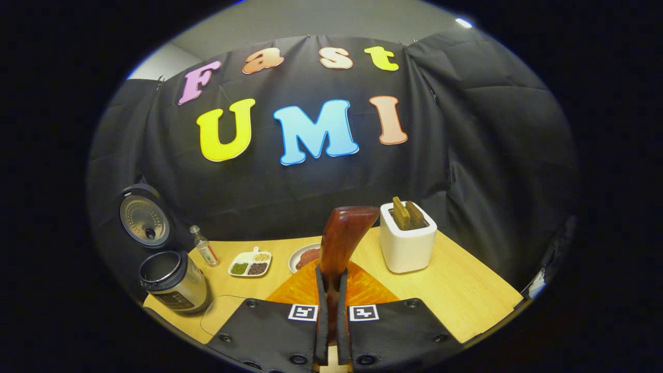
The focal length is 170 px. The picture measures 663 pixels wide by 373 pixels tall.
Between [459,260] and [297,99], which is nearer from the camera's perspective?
[459,260]

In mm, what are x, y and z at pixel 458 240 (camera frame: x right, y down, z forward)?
(684, 312, 674)

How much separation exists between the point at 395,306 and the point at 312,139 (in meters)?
0.731

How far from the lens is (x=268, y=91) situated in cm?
62.2

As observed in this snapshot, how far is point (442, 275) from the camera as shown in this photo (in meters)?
0.318

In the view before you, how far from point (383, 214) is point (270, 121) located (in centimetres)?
64.0

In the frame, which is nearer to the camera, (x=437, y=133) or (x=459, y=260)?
(x=459, y=260)

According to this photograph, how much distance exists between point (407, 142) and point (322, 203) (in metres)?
0.560

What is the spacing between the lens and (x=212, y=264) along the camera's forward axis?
456mm

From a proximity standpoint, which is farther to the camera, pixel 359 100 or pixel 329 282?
pixel 359 100

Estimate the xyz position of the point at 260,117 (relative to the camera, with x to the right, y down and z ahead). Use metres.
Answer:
(-0.330, -0.372, 0.646)

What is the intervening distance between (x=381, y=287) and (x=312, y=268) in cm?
5.4

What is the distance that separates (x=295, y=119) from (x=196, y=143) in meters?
0.521

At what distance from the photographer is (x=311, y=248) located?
568 millimetres

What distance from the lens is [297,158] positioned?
713mm

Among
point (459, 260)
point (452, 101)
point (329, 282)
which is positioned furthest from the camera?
point (452, 101)

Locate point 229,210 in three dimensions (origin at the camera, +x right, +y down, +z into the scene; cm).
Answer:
(-50.9, 11.5, 70.2)

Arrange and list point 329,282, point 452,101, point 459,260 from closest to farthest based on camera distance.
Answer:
point 329,282 < point 459,260 < point 452,101

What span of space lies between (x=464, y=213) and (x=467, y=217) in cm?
3.6

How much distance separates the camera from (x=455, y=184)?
716 mm

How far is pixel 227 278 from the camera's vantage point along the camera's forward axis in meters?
0.405

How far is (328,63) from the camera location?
0.631m

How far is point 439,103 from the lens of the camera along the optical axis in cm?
64.8
